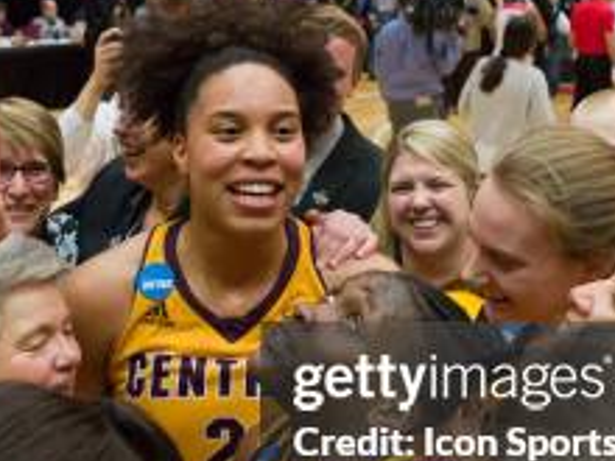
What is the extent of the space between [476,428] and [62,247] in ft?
7.52

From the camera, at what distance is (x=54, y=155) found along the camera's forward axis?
401cm

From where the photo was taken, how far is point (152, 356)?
9.11ft

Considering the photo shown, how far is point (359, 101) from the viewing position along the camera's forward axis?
17167mm

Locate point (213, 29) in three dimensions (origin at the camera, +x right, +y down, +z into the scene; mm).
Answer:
(-210, -452, 3263)

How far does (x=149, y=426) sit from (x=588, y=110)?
10.6 feet

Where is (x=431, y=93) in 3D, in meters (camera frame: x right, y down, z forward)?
(0.79, -0.89, 9.61)

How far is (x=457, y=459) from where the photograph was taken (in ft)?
6.79

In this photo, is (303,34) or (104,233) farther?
(104,233)

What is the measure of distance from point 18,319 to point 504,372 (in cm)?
86

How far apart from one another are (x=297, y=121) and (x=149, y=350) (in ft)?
1.88

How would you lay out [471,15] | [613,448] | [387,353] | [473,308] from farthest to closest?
[471,15]
[473,308]
[387,353]
[613,448]

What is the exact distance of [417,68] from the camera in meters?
9.37

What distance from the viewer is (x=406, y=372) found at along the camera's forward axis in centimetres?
226

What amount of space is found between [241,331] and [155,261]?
0.24m

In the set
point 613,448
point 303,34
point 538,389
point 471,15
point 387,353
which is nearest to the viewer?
point 613,448

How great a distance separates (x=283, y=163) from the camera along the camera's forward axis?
9.48 ft

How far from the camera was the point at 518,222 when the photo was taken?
276 centimetres

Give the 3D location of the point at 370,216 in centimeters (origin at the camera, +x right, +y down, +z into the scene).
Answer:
(18, -4, 430)

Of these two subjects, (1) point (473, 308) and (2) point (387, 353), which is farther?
(1) point (473, 308)

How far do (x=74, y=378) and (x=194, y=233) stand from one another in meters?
0.45

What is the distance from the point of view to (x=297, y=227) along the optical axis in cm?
304

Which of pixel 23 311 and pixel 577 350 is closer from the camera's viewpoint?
pixel 577 350
